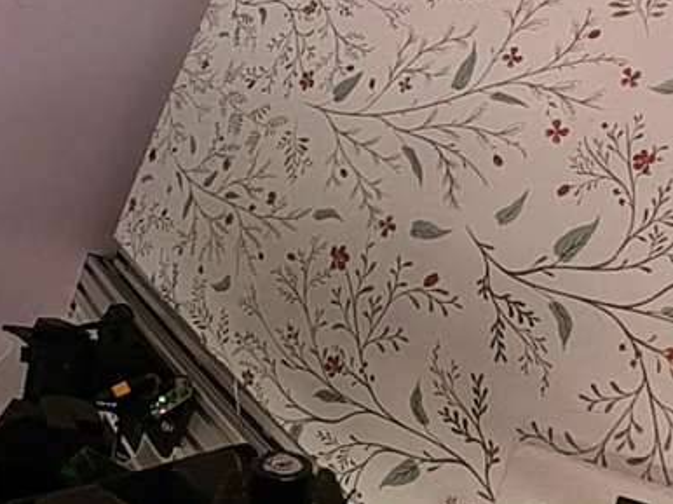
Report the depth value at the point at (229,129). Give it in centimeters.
56.1 centimeters
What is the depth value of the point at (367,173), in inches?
16.8 inches
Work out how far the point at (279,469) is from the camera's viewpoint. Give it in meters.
0.089 meters
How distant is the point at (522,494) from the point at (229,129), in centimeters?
41.6 centimeters
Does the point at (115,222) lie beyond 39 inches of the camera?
No
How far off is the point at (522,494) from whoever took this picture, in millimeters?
303 millimeters
